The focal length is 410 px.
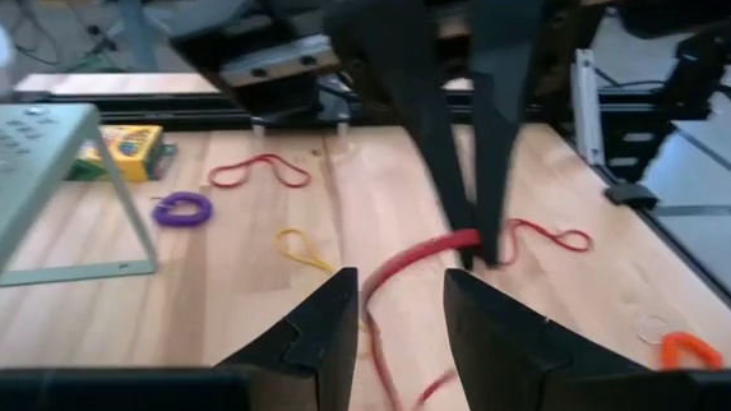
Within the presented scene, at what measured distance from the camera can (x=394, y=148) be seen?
1.714 feet

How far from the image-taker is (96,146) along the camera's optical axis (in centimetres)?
26.3

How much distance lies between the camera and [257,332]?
30.9cm

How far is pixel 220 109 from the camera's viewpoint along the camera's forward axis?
539mm

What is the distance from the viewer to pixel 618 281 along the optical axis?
37.1 cm

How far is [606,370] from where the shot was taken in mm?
56

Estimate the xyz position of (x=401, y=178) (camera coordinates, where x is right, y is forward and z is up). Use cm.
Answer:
(4.1, 47.4, 3.1)

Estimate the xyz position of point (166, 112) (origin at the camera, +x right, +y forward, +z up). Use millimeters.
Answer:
(-251, 522, 116)

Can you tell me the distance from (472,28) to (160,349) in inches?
11.62

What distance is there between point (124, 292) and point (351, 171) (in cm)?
25.8

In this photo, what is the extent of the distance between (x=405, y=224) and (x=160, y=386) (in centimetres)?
38.6

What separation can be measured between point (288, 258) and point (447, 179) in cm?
28.0

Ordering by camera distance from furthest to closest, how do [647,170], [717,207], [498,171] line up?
[717,207]
[647,170]
[498,171]

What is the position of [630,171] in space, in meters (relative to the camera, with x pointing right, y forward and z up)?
(0.431, 0.666, 0.055)

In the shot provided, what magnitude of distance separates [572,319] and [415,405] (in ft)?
0.51

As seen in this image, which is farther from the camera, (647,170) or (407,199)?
(647,170)

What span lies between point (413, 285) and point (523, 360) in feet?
0.97

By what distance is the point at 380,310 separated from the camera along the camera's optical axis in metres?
0.33

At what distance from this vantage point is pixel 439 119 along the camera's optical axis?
11.2 centimetres

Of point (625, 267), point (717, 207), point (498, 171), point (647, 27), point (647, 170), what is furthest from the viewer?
point (717, 207)

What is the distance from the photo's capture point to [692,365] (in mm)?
307

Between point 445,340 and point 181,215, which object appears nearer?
point 445,340

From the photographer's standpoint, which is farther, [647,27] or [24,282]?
[24,282]
